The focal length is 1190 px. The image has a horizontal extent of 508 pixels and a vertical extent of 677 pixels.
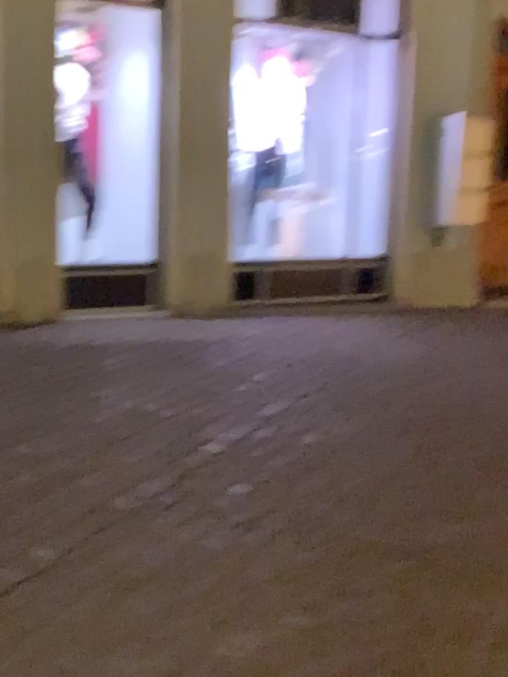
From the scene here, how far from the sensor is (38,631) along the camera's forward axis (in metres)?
3.12

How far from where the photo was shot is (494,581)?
399 centimetres

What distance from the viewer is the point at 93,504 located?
417 centimetres

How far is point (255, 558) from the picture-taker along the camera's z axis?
390 centimetres

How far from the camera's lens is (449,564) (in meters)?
4.11

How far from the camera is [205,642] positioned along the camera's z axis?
322cm
